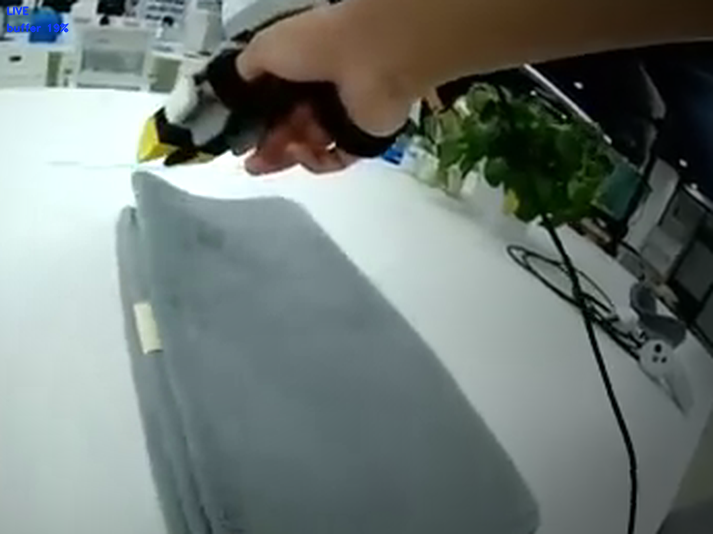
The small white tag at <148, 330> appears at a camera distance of 9in.
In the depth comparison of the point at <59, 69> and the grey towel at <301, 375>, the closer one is the grey towel at <301, 375>.
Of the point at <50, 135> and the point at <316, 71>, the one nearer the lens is the point at <316, 71>.
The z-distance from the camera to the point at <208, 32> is 124in.
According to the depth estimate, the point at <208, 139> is 12in from the camera.
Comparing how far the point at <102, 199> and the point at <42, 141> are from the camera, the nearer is the point at <102, 199>.
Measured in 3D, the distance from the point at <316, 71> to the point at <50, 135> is 18in.
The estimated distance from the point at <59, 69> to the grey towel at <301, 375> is 105in.
